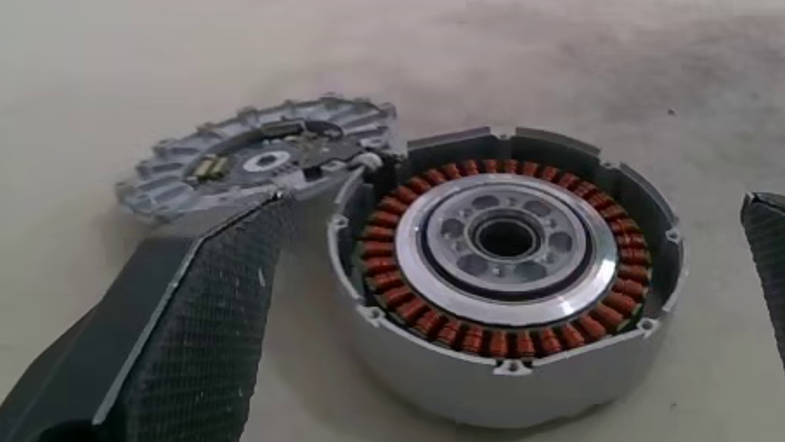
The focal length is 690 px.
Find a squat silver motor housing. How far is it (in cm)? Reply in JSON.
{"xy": [468, 389], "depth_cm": 14.7}
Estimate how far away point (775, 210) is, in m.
0.095
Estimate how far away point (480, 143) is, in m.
0.201
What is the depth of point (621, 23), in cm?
33.4
